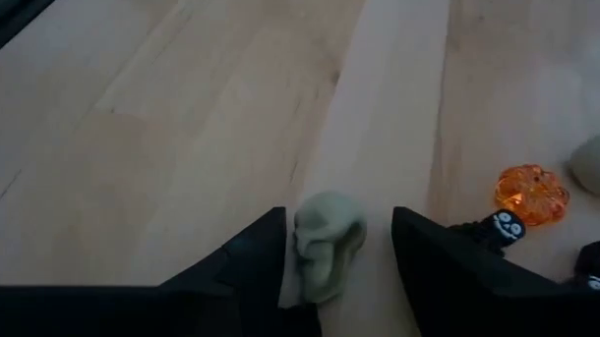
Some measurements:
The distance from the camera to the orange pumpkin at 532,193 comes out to 107 mm.
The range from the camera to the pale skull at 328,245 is 97 mm.
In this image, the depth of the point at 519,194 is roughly 106 mm.
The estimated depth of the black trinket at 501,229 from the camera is 96 mm.
